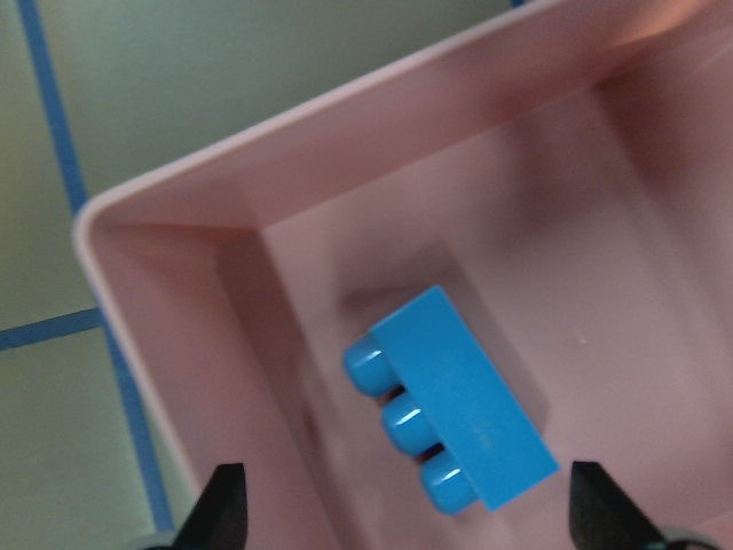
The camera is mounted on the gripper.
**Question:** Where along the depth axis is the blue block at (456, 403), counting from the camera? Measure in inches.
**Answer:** 9.3 inches

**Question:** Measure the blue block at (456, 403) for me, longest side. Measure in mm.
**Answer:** 96 millimeters

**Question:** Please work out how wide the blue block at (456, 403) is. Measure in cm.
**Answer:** 5.7 centimeters

